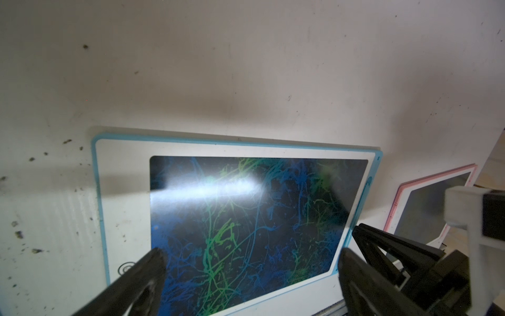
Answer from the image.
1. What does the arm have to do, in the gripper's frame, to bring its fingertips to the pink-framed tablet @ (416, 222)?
33.4 centimetres right, then 18.2 centimetres down, then 20.0 centimetres forward
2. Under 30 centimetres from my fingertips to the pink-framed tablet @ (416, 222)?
no
